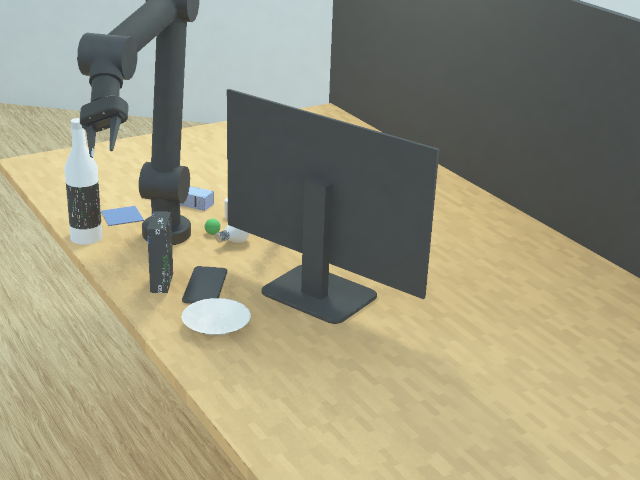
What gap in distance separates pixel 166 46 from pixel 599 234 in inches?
44.25

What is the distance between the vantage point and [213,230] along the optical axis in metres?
2.46

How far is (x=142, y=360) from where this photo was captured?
3.37 m

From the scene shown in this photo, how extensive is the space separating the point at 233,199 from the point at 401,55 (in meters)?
0.94

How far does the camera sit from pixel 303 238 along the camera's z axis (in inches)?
85.31

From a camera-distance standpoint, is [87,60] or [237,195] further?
[237,195]

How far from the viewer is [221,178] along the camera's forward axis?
9.177ft

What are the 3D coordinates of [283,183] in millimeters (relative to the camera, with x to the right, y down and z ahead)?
(-79, -123, 2183)

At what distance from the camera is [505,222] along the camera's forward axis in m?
2.61

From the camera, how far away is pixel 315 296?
2206 mm

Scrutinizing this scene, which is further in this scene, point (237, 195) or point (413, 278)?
point (237, 195)

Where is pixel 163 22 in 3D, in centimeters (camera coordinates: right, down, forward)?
(-34.7, -48.2, 223.0)

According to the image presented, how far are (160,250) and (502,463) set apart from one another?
869 millimetres

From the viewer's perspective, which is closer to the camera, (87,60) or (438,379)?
(438,379)

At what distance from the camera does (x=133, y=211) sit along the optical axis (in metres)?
2.58

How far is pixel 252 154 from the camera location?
220.9 cm

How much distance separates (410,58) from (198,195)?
797 millimetres
